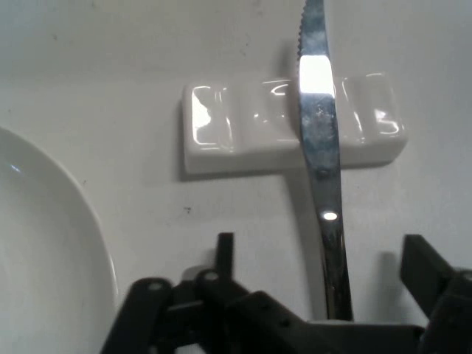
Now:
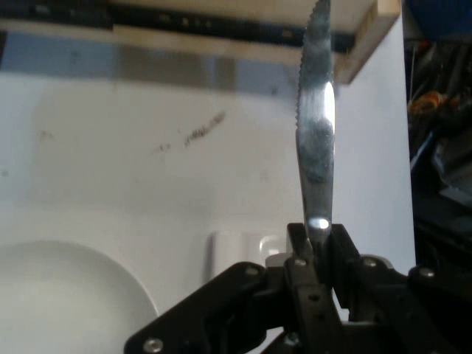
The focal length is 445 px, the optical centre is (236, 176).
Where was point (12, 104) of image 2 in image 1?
out of view
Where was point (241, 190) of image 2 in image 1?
[221, 34]
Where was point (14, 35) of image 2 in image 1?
out of view
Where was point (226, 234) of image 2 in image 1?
[202, 89]
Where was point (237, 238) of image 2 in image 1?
[220, 93]
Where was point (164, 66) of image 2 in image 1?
out of view
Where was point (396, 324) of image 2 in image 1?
on the gripper
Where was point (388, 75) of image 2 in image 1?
out of view
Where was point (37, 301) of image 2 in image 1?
out of view
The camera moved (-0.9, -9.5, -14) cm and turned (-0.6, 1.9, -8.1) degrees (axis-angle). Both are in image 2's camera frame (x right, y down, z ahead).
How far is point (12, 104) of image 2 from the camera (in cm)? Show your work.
In image 1: out of view, so can't triangulate
Estimated depth ≈ 38.8 cm
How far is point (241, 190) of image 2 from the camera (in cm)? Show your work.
In image 1: (221, 34)
Lens distortion: small
Without the rotation = (221, 34) rotated by (0.6, -1.9, 8.1) degrees = (227, 27)
Shift in y = 27 − 190 = -163 px
Pixels from centre = 27 − 176 = -149 px
Depth = (focal length × move down − pixels from centre × move ahead) / shift = (445 × (-9.5) − (-149) × (-14)) / (-163) = (-4227.5 − 2086) / (-163) = -6313.5 / (-163) = 38.7 cm
